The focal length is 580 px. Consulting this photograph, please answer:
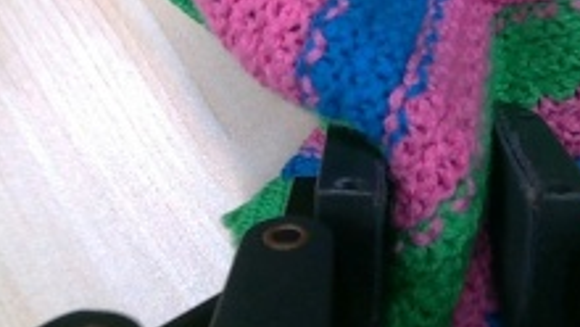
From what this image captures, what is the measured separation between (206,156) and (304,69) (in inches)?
2.86

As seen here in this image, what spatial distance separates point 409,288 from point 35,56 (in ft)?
0.412

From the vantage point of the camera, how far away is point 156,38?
0.510ft

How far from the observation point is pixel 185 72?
153mm

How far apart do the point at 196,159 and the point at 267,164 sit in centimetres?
1.9

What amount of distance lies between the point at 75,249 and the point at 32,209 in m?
0.016

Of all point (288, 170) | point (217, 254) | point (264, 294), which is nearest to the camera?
point (264, 294)

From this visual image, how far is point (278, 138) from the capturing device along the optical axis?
0.146 meters

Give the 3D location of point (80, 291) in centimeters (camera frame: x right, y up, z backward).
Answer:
(-5.1, -3.1, -15.5)

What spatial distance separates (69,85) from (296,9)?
0.098m

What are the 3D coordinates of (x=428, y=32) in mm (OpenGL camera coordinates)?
(20, 19, -82)

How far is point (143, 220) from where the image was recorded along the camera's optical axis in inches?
6.02

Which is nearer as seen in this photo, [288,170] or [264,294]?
[264,294]

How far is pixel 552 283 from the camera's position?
75 mm

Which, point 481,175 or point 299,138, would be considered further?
point 299,138

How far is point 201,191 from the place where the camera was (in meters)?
0.150

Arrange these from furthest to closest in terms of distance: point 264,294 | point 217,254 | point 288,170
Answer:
point 217,254 → point 288,170 → point 264,294

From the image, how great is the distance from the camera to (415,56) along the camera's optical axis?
0.080 metres

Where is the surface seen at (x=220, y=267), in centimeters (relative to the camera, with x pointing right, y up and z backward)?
(-1.6, -2.5, -14.8)

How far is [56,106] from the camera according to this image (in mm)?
160

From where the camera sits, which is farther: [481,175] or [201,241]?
[201,241]

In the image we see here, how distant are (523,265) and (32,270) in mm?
127

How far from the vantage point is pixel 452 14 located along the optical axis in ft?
0.274
